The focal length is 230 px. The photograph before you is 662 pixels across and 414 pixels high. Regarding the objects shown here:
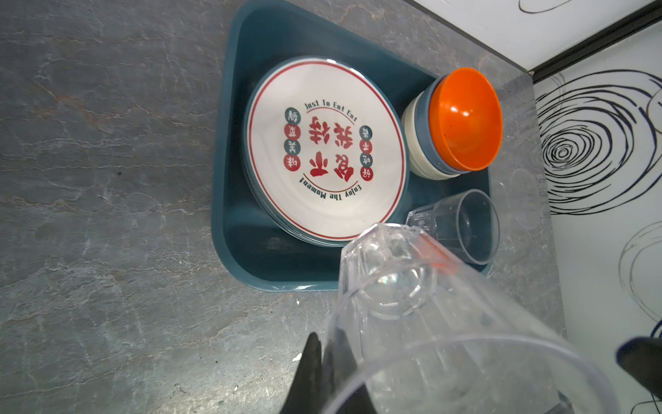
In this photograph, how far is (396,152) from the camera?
296mm

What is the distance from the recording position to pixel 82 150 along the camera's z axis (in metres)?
0.197

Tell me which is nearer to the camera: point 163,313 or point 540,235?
point 163,313

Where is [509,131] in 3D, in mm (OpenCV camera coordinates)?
(404, -165, 517)

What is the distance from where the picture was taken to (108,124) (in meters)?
0.207

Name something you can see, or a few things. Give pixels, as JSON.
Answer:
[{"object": "loose tumbler", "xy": [462, 226]}]

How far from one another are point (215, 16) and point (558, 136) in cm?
80.0

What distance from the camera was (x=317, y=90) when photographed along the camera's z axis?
0.884 ft

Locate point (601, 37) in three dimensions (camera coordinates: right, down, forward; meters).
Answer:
(0.618, -0.368, 0.526)

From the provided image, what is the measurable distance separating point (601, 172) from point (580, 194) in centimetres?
5.6

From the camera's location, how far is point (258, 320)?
0.795 ft

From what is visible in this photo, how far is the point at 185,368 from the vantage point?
8.28 inches

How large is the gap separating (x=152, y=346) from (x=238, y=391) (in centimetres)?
8.9

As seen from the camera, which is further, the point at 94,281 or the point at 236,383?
the point at 236,383

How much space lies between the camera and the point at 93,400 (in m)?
0.182

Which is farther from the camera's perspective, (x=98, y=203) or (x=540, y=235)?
(x=540, y=235)

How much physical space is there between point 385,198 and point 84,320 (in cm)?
29.9

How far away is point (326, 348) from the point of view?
8.3 centimetres
